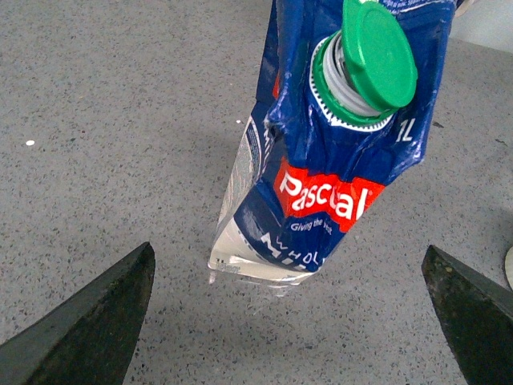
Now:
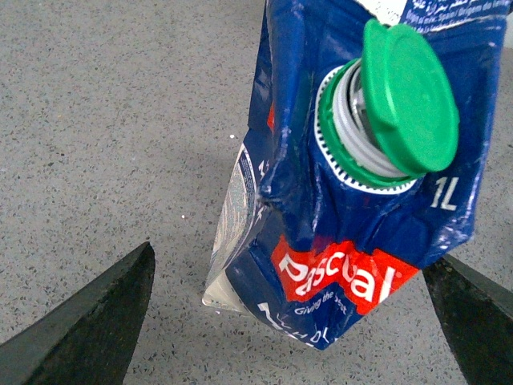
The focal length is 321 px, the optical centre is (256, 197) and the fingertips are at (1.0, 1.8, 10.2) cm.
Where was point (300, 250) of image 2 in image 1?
[296, 166]
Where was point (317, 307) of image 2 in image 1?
[309, 229]
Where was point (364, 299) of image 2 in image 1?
[345, 218]
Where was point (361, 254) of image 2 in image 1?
[344, 183]
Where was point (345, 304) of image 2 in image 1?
[331, 226]
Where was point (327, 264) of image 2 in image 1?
[317, 192]
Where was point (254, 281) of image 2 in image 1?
[259, 216]
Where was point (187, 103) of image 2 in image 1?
[197, 90]
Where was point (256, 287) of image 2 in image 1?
[260, 221]
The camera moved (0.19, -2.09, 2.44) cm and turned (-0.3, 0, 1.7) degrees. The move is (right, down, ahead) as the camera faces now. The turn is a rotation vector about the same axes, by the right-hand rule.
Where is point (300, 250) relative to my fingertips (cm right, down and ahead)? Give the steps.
Same point in image 1: (296, 166)
Lens distortion: small
With the camera's turn undone = (296, 166) rotated by (0.3, 0, -1.7) degrees = (295, 163)
Shift in y = 163 - 250 = -87 px
Pixels from centre = 163 - 197 = -34 px
Depth = (focal length * move down - pixels from centre * move ahead) / shift = (321 * (-2.09) - (-34) * 2.44) / (-87) = (-670.89 - (-82.96)) / (-87) = -587.93 / (-87) = 6.8 cm
Right of the camera = (x - centre x) * depth / focal length = (300 - 256) * 6.8 / 321 = 0.9 cm
Down from the camera = (y - centre y) * depth / focal length = (250 - 197) * 6.8 / 321 = 1.1 cm
From the fingertips = (right, down, depth) - fingertips = (0.9, 1.1, 6.8) - (1.0, 1.8, 10.2) = (-0.1, -0.7, -3.4) cm
Between the fingers? no
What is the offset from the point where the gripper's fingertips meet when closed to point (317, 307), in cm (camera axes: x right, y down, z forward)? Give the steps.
Same point in image 1: (309, 229)
Lens distortion: small
With the camera's turn undone = (309, 229) rotated by (0.3, 0, -1.7) degrees = (310, 226)
Shift in y = 226 - 307 = -81 px
Pixels from centre = 226 - 197 = 29 px
Depth = (focal length * move down - pixels from centre * move ahead) / shift = (321 * (-2.09) - 29 * 2.44) / (-81) = (-670.89 - 70.76) / (-81) = -741.65 / (-81) = 9.2 cm
Right of the camera = (x - centre x) * depth / focal length = (317 - 256) * 9.2 / 321 = 1.7 cm
Down from the camera = (y - centre y) * depth / focal length = (307 - 197) * 9.2 / 321 = 3.2 cm
From the fingertips = (right, down, depth) - fingertips = (1.7, 3.2, 9.2) - (1.0, 1.8, 10.2) = (0.7, 1.4, -1.0) cm
Between the fingers? yes
